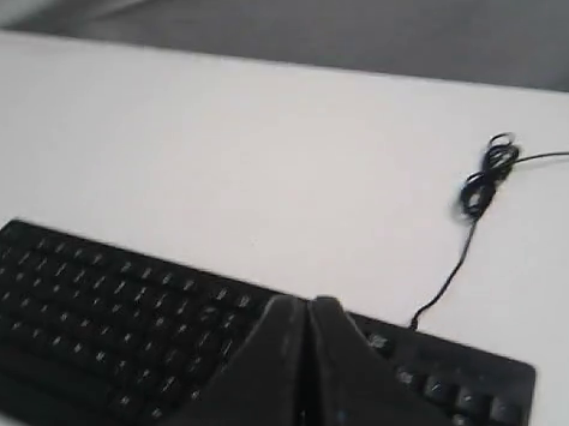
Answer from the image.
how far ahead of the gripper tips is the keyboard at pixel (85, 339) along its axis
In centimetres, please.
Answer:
Measured along the approach axis, the fingertips are short of the keyboard at pixel (85, 339) by 25.5 centimetres.
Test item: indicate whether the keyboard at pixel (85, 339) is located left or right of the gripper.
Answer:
In this image, the keyboard at pixel (85, 339) sits on the gripper's left.
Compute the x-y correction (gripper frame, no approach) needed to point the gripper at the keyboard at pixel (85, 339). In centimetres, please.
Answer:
The sideways and vertical offset from the gripper's axis to the keyboard at pixel (85, 339) is 14.5 centimetres left and 15.8 centimetres down.
